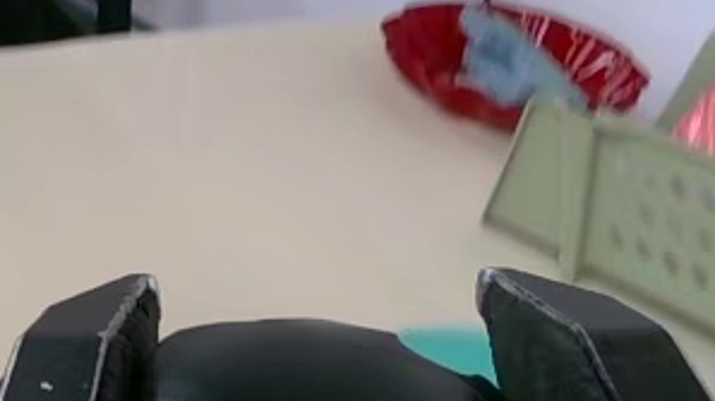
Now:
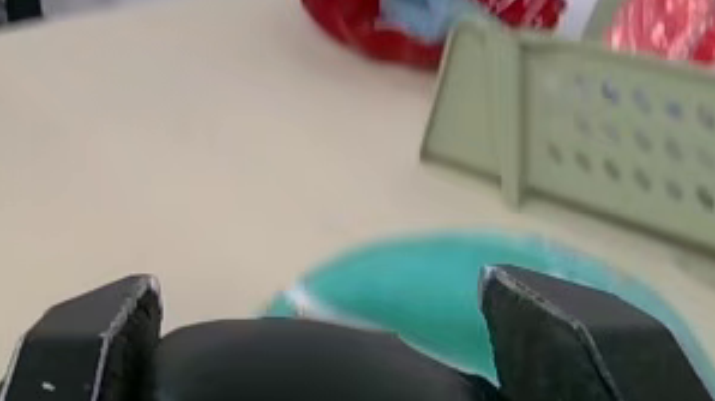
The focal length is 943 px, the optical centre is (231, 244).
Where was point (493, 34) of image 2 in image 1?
[568, 113]
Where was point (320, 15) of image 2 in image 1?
[402, 63]
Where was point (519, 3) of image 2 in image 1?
[601, 75]
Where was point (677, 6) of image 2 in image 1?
out of view
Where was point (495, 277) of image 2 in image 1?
on the gripper
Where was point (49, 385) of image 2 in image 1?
on the gripper
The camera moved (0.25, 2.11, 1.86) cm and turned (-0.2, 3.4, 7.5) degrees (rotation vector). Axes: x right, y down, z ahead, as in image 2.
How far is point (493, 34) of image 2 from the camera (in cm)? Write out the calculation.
In image 1: (568, 113)
Lens distortion: small
With the camera's turn undone = (568, 113) rotated by (0.2, -3.4, -7.5) degrees = (487, 74)
Shift in y = 74 - 34 = 40 px
Pixels from centre = 74 - 244 = -170 px
Depth = (focal length · move down - pixels from centre · move ahead) / shift = (943 · 2.11 - (-170) · 1.86) / 40 = (1989.73 - (-316.2)) / 40 = 2305.93 / 40 = 57.6 cm
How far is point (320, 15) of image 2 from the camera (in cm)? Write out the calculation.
In image 1: (402, 63)
Lens distortion: small
With the camera's turn undone = (402, 63) rotated by (0.2, -3.4, -7.5) degrees = (320, 44)
Shift in y = 44 - 15 = 29 px
Pixels from centre = 44 - 244 = -200 px
Depth = (focal length · move down - pixels from centre · move ahead) / shift = (943 · 2.11 - (-200) · 1.86) / 29 = (1989.73 - (-372)) / 29 = 2361.73 / 29 = 81.4 cm
